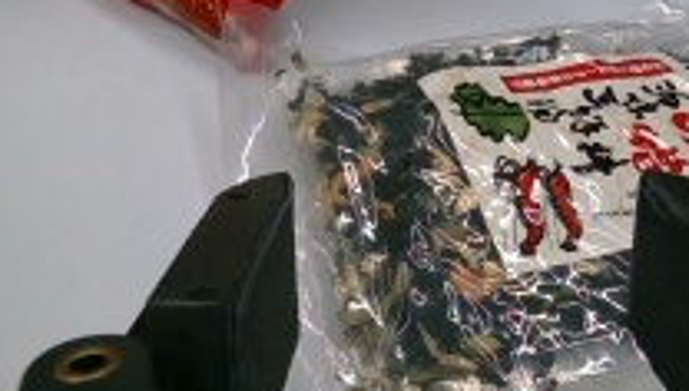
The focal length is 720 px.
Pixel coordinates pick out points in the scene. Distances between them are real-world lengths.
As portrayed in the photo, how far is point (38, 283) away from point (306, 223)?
9.6 cm

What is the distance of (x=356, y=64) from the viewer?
313 mm

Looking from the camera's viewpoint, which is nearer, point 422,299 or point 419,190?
point 422,299

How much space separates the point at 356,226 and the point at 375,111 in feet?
0.177

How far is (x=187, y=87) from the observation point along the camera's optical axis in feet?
1.069

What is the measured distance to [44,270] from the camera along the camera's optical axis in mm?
264

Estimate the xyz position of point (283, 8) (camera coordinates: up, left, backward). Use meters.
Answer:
(0.095, 0.030, -0.365)

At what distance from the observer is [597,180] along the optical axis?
25.4 centimetres

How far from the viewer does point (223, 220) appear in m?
0.089

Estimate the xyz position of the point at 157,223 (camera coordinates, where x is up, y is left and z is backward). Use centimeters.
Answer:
(-1.0, 7.0, -27.7)

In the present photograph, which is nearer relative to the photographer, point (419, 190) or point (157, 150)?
point (419, 190)

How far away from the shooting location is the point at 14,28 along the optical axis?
354mm

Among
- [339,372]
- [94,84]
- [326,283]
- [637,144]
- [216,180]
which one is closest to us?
[339,372]

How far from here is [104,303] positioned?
10.03 inches

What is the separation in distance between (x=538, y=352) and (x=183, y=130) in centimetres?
17.3

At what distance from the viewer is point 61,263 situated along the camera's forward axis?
26.6 cm

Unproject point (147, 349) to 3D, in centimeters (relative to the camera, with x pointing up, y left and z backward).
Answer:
(-1.5, 1.9, -7.1)

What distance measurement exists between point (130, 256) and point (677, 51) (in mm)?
252

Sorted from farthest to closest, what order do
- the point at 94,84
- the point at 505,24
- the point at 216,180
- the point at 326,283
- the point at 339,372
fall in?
the point at 505,24 > the point at 94,84 > the point at 216,180 > the point at 326,283 > the point at 339,372

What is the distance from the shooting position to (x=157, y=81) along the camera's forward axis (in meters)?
0.329

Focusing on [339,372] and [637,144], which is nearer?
[339,372]

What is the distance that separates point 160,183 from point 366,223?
0.294 ft

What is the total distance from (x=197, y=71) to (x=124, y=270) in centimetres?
11.0
